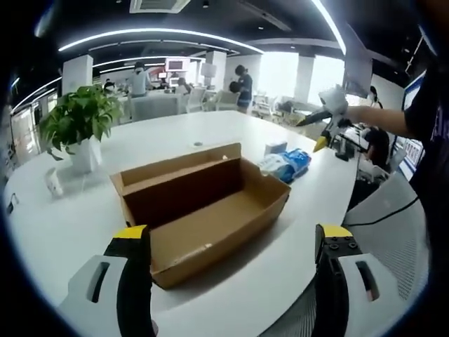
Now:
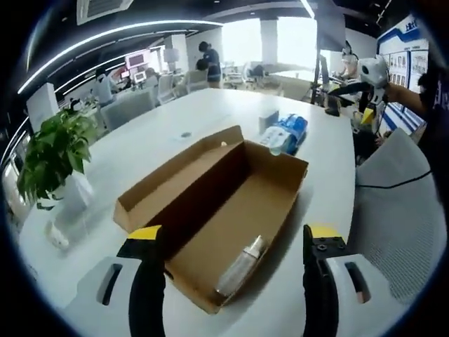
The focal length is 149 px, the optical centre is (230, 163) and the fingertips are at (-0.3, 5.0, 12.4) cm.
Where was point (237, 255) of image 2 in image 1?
[197, 247]
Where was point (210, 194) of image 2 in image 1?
[197, 192]
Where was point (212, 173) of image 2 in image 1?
[202, 175]
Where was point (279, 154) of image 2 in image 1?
[267, 175]
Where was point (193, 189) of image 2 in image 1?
[183, 183]
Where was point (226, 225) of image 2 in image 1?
[200, 222]
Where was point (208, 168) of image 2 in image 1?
[199, 169]
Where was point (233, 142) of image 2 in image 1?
[232, 157]
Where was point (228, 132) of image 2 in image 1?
[230, 147]
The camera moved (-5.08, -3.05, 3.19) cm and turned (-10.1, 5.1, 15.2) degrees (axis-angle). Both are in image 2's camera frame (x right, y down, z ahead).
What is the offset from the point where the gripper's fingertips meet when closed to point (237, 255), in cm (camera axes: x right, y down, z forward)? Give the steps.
In image 1: (197, 247)
Lens distortion: significant, but it mostly cancels in the depth
Corrected for the turn = (197, 247) rotated by (10.1, -5.1, -15.2) degrees = (205, 223)
Disparity in x = 205 - 237 = -32 px
Pixels from centre = 205 - 230 = -25 px
Depth = (focal length * move right - pixels from centre * move ahead) / disparity = (149 * (-5.08) - (-25) * 3.19) / (-32) = (-756.92 - (-79.75)) / (-32) = -677.17 / (-32) = 21.2 cm
Right of the camera: about 1.1 cm
Down from the camera: about 15.2 cm
Offset = (right, down, depth) - fingertips = (1.1, 15.2, 21.2) - (-0.3, 5.0, 12.4) = (1.4, 10.2, 8.8) cm
Is that point where the fingertips would close? no
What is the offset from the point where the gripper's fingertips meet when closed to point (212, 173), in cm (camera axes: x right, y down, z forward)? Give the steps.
In image 1: (202, 175)
Lens distortion: small
Corrected for the turn = (202, 175) rotated by (10.1, -5.1, -15.2) degrees = (189, 158)
Disparity in x = 189 - 212 = -23 px
Pixels from centre = 189 - 230 = -41 px
Depth = (focal length * move right - pixels from centre * move ahead) / disparity = (149 * (-5.08) - (-41) * 3.19) / (-23) = (-756.92 - (-130.79)) / (-23) = -626.13 / (-23) = 27.2 cm
Right of the camera = (x - centre x) * depth / focal length = (212 - 230) * 27.2 / 149 = -3.3 cm
Down from the camera = (y - centre y) * depth / focal length = (173 - 163) * 27.2 / 149 = 1.8 cm
Offset = (right, down, depth) - fingertips = (-3.3, 1.8, 27.2) - (-0.3, 5.0, 12.4) = (-3.0, -3.2, 14.8) cm
Is that point where the fingertips would close? no
